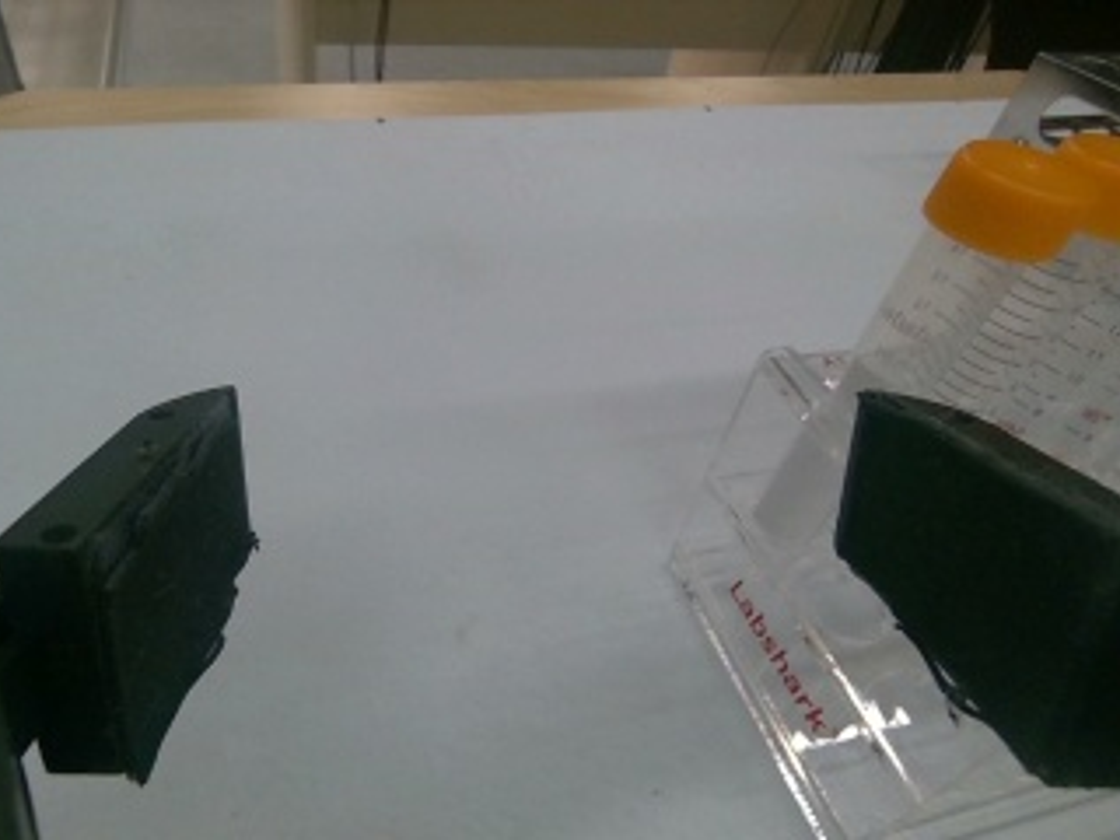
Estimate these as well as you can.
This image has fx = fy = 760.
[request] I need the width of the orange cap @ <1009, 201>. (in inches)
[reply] ~0.8 inches.
